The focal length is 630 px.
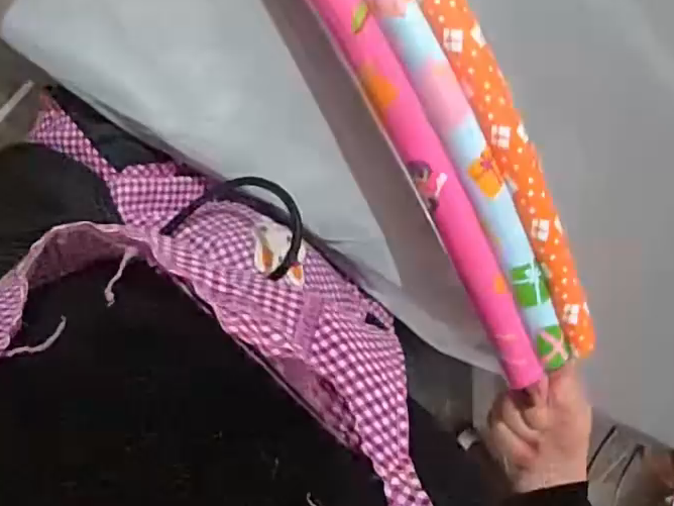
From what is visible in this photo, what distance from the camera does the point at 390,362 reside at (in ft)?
0.985

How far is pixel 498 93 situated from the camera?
1.179 feet

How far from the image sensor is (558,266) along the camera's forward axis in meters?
0.390

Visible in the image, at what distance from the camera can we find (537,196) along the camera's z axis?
0.376 metres
